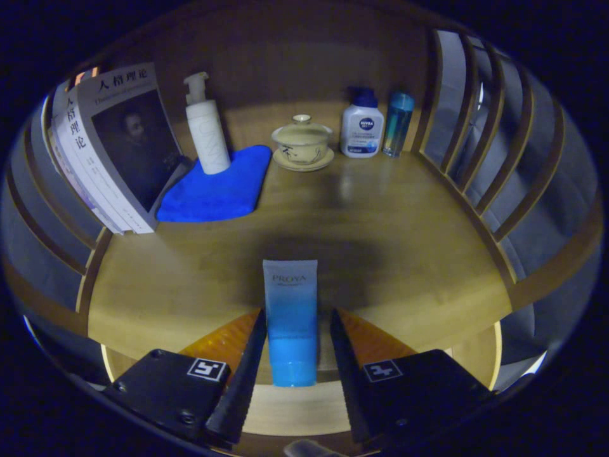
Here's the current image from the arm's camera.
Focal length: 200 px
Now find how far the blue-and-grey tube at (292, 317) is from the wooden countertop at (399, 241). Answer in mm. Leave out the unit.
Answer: 146
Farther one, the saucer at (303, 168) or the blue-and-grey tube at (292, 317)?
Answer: saucer
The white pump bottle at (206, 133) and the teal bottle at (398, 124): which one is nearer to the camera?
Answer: white pump bottle
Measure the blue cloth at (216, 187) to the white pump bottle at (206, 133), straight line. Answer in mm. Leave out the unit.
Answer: 94
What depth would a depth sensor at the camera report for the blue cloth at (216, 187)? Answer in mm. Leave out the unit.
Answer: 241
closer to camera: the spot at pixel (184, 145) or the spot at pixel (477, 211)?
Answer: spot at pixel (477, 211)
